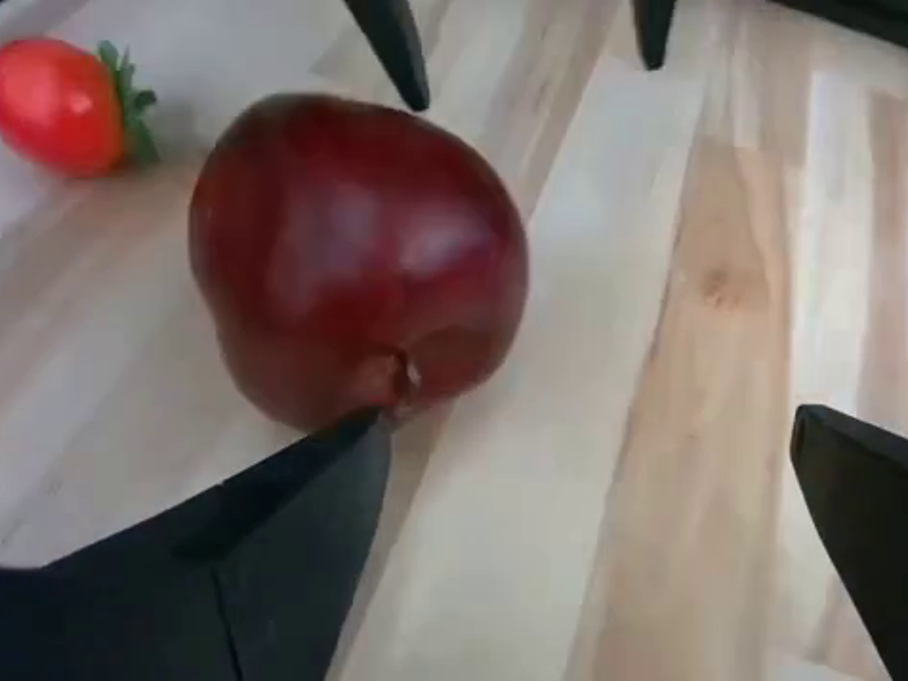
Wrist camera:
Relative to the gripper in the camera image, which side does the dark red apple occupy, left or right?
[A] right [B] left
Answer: [B]
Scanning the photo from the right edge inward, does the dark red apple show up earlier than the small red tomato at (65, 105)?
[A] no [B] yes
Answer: [B]
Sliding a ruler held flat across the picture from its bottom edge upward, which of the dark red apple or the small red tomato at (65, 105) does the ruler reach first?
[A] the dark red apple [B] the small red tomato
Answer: [A]
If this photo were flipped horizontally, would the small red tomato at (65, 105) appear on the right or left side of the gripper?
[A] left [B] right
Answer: [B]
